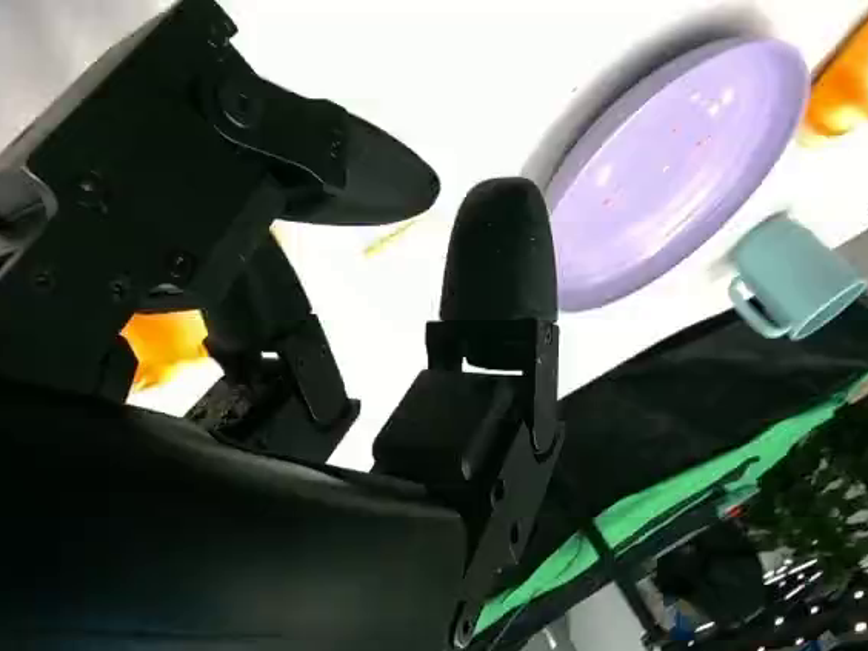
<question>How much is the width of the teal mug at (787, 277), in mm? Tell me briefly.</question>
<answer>Measured across, the teal mug at (787, 277) comes to 116 mm.</answer>
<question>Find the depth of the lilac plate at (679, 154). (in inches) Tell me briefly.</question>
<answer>From the lens, the lilac plate at (679, 154) is about 14.6 in away.</answer>
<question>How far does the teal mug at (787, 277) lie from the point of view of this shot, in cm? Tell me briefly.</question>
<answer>The distance from the camera to the teal mug at (787, 277) is 52.8 cm.</answer>
